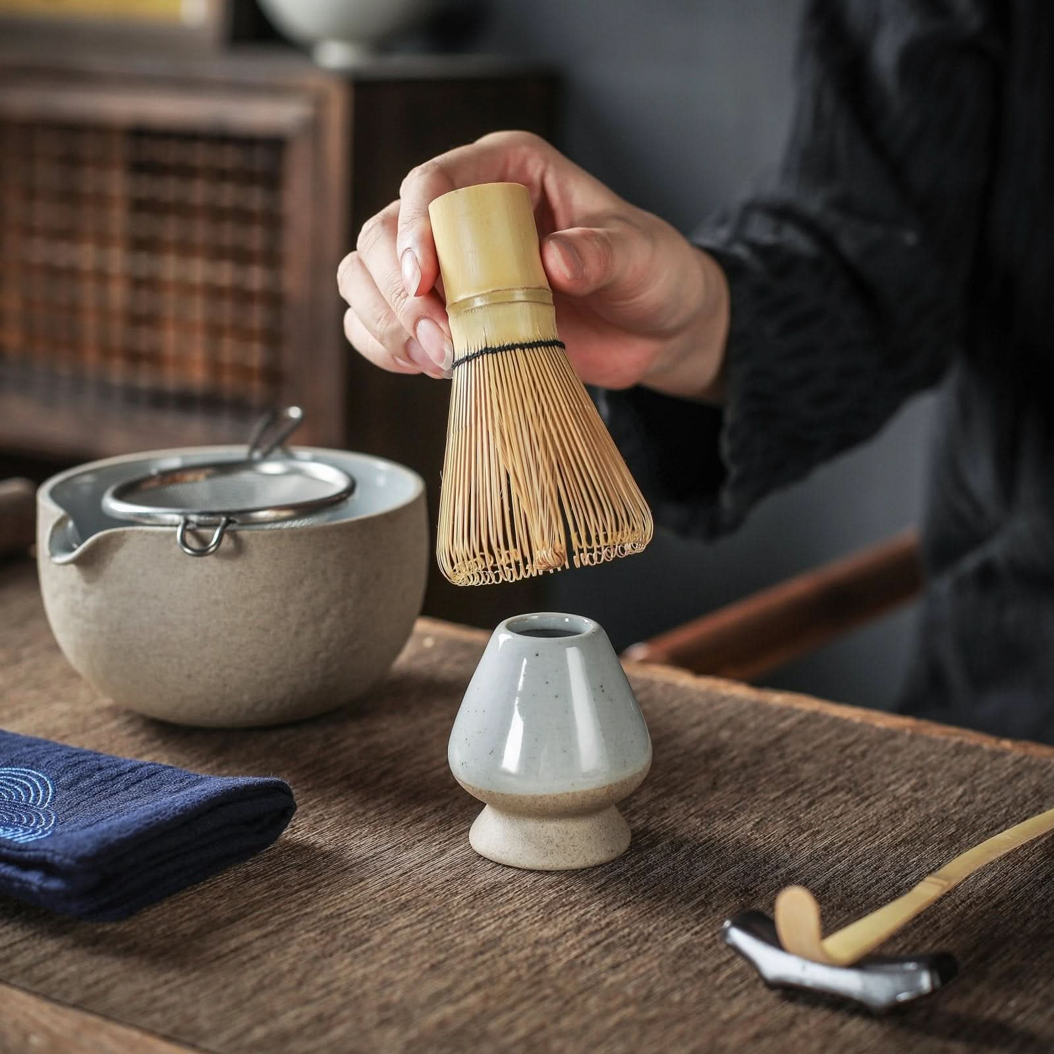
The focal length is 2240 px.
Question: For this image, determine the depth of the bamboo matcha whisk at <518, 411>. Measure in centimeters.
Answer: Roughly 60.7 cm.

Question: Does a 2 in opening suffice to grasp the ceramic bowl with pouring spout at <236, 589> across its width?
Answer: no

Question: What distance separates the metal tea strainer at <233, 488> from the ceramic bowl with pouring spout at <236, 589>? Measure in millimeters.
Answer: roughly 72 mm

